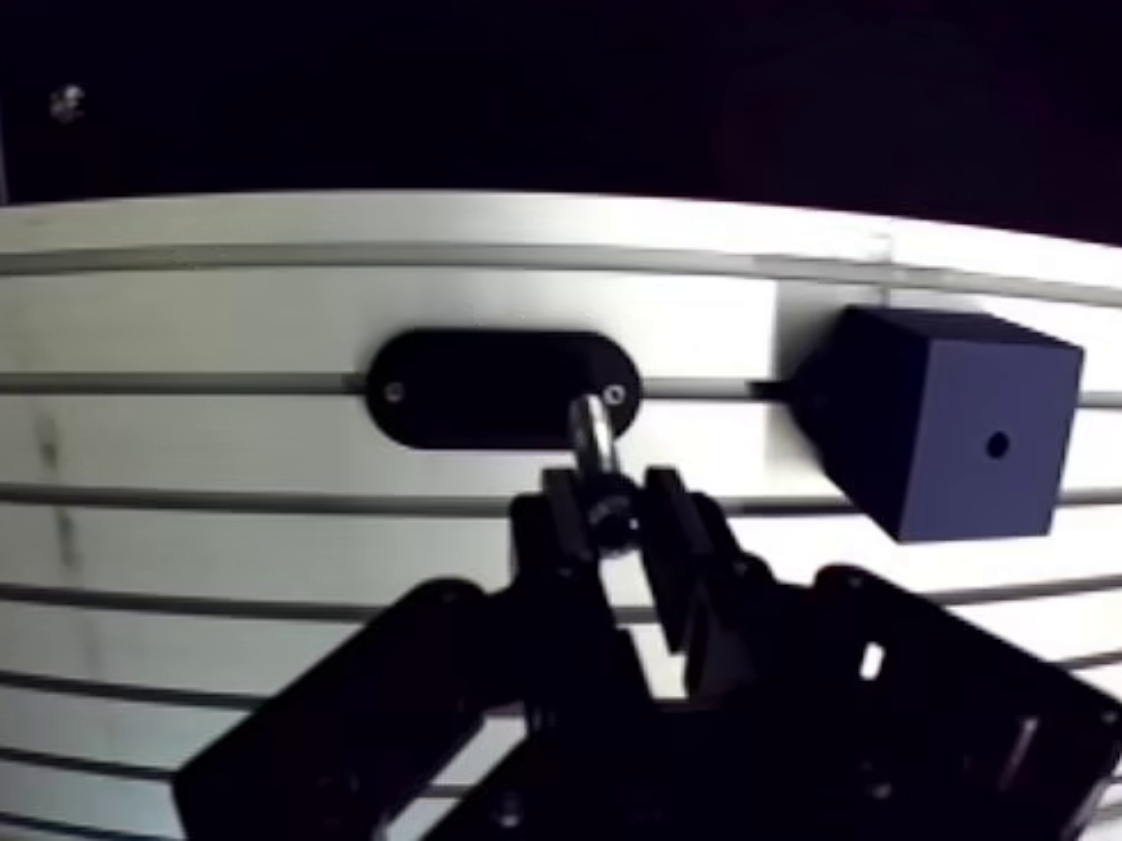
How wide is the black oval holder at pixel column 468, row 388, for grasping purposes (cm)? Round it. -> 4 cm
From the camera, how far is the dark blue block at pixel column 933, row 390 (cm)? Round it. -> 27 cm
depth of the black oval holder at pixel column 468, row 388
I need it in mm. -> 322 mm
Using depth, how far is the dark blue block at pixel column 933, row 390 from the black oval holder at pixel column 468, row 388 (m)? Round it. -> 0.17 m
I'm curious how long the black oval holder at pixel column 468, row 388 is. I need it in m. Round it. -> 0.10 m
